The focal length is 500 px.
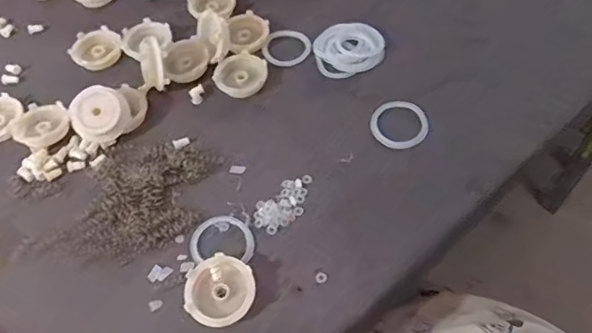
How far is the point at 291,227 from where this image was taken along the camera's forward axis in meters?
0.467

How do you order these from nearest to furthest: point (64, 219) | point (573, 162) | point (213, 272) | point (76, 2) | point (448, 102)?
point (213, 272), point (64, 219), point (448, 102), point (76, 2), point (573, 162)

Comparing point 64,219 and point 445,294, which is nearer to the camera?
point 64,219

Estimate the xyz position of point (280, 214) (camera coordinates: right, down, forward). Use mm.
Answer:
(-15, 46, 475)

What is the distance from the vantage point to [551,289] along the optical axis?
1297mm

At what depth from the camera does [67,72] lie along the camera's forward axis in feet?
1.936

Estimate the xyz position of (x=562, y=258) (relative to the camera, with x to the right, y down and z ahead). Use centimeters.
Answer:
(68.4, 23.7, 128.1)

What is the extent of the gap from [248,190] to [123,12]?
314 millimetres

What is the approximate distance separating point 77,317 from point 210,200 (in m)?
0.154

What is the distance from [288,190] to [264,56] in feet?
0.613

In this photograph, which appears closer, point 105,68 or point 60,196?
point 60,196

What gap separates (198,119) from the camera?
543mm

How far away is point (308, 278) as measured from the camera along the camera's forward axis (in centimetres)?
44.0

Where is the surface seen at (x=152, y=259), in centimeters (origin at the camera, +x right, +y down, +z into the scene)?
(-13.1, 8.5, 45.7)

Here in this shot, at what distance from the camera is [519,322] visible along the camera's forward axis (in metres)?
0.512

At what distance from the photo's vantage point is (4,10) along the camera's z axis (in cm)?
66.1

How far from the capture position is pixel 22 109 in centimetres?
55.5

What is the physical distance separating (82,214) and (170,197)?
85 millimetres

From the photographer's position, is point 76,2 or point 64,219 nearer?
point 64,219

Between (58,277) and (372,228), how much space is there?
0.289 m

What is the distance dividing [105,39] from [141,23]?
4.7 centimetres

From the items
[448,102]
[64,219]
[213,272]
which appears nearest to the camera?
[213,272]

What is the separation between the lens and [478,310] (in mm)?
553
